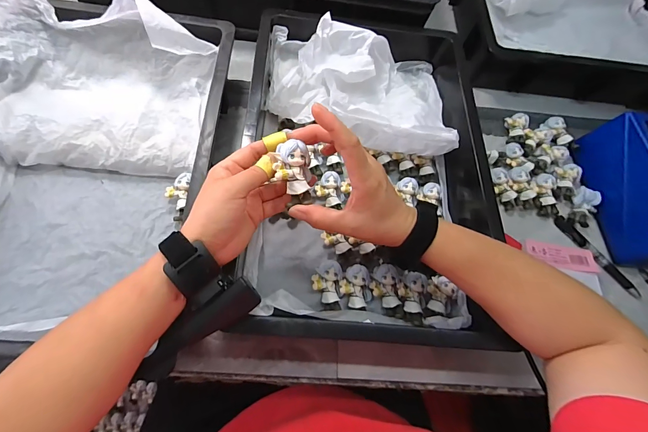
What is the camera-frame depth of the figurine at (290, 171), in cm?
30.4
